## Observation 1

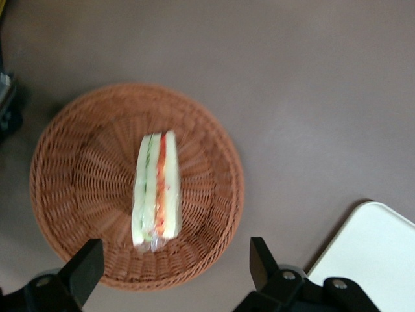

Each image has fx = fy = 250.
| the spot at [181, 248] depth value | 15.6 inches. |
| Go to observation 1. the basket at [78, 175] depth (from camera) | 15.0 inches. |
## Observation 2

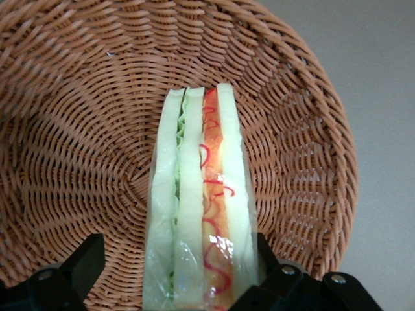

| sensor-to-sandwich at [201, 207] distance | 4.9 inches. |
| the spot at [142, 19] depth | 6.9 inches. |
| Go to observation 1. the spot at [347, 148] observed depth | 15.5 inches. |
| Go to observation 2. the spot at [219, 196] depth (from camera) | 5.1 inches. |
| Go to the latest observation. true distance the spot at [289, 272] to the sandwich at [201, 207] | 1.9 inches. |
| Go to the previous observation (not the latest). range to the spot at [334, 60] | 14.8 inches. |
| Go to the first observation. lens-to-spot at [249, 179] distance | 15.7 inches. |
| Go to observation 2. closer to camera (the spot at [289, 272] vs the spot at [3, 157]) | The spot at [289, 272]. |
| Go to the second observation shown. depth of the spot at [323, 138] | 6.9 inches. |
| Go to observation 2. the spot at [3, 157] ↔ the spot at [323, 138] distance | 9.4 inches. |
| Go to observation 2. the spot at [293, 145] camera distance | 7.9 inches. |
